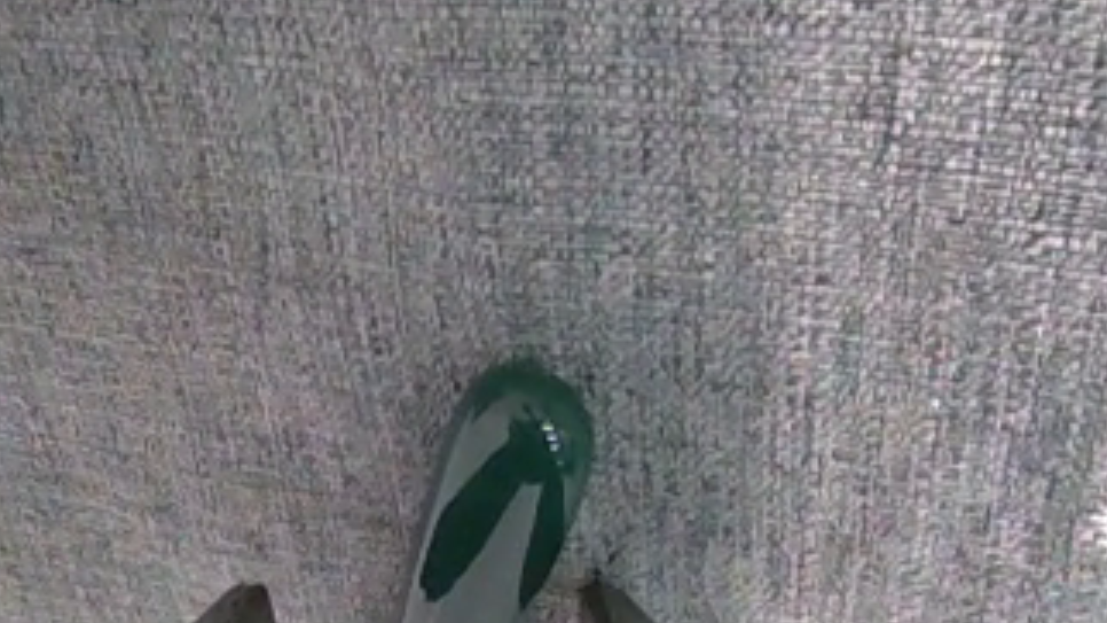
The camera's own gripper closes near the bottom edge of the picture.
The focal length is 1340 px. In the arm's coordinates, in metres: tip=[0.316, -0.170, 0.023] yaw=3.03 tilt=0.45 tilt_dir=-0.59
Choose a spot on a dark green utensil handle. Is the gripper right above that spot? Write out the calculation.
Dark green utensil handle: pixel (520, 435)
Going straight down, the gripper lands at: (428, 610)
Error right in the image ~ 0.009 m
Error up in the image ~ 0.026 m
Image right, in the arm's axes = (cos(yaw), sin(yaw)) = (cos(3.03), sin(3.03)) = (-0.994, 0.111)
Image up, in the arm's axes = (-sin(yaw), cos(yaw)) = (-0.111, -0.994)
Move = error right * image right + error up * image up = 0.009 * (-0.994, 0.111) + 0.026 * (-0.111, -0.994) = (-0.012, -0.025) m
Goal = tip + move = (0.316, -0.170) + (-0.012, -0.025) = (0.304, -0.195) m
Length of the move = sqrt((-0.012)**2 + (-0.025)**2) = 0.028 m
Lined up (within 0.02 m)? 0.028 >= 0.02, so no
